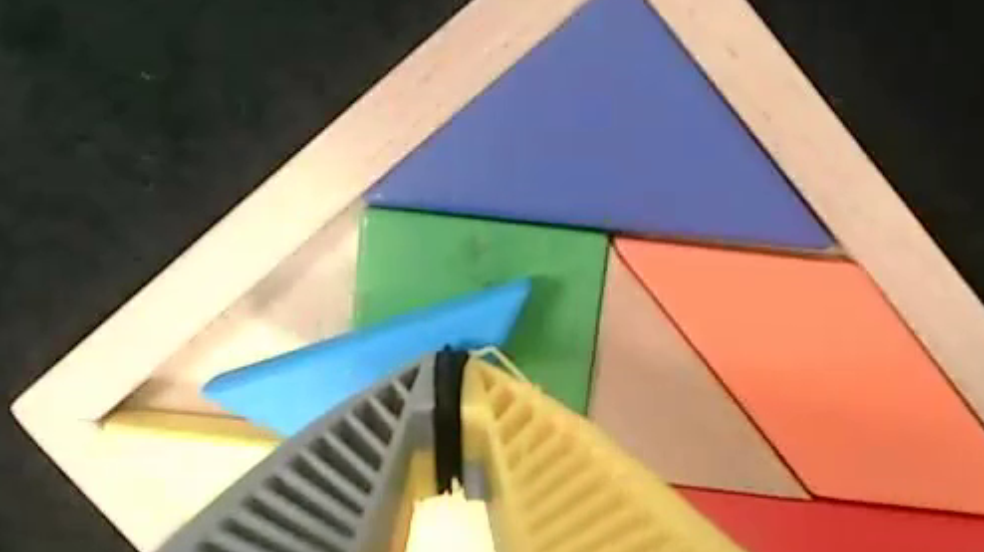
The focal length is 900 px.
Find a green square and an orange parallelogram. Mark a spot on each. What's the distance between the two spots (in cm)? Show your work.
Green square: at (479, 277), depth ≈ 12.5 cm
Orange parallelogram: at (815, 365), depth ≈ 12.5 cm
Difference in the image plane ≈ 4.8 cm
Depth difference = 12.5 - 12.5 = 0.0 cm
Distance = √(difference in the image plane² + depth difference²) = √(4.8² + 0.0²) = 4.8 cm
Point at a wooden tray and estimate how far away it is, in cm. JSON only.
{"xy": [755, 78], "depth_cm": 11.7}
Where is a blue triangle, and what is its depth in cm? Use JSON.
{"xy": [606, 128], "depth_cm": 12.0}
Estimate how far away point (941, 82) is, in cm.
11.7
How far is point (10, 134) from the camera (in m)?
0.123
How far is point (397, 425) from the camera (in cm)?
10.4
